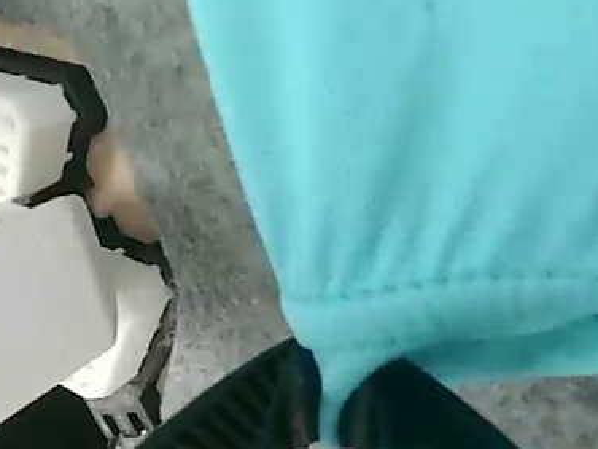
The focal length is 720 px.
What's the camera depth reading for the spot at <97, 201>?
21.9 cm
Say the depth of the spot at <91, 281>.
21.1 cm
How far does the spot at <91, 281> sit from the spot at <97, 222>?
1.9 cm
